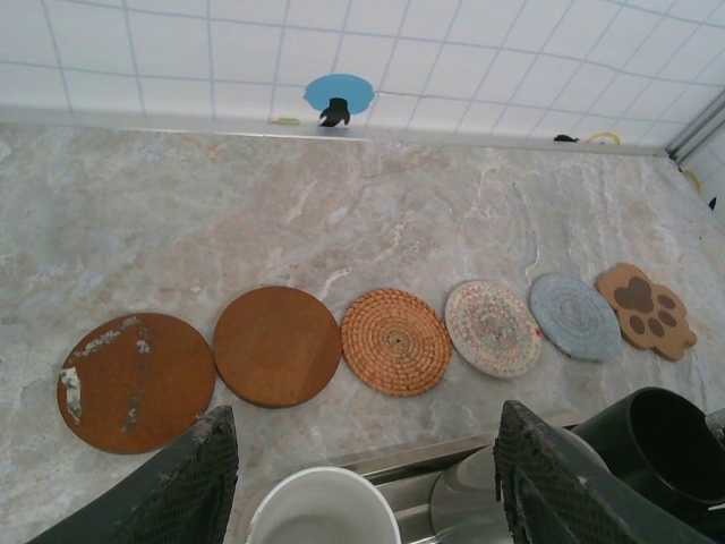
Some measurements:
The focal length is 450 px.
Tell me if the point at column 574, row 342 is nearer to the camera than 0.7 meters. yes
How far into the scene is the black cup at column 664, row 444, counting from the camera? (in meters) It's 0.329 meters away.
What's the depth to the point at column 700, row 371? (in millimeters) Looks like 494 millimeters.
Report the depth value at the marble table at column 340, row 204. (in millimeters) Its depth is about 498 millimeters.
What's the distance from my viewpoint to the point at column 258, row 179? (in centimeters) 48.9 centimeters from the camera.
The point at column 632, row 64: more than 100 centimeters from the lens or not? no
